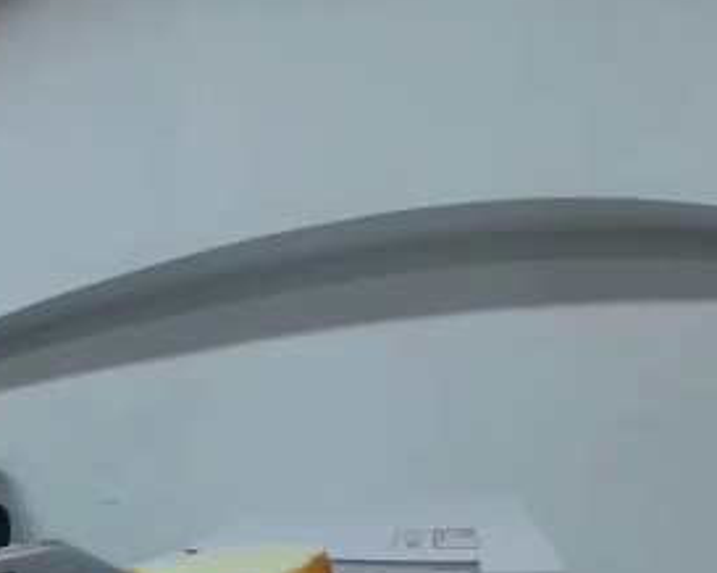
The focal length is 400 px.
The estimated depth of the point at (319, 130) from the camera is 860 millimetres.
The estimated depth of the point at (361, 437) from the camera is 816 millimetres.
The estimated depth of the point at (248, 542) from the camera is 423 millimetres.
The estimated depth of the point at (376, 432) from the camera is 821 millimetres.
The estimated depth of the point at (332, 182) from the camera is 818 millimetres.
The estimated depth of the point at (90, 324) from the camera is 879 millimetres.
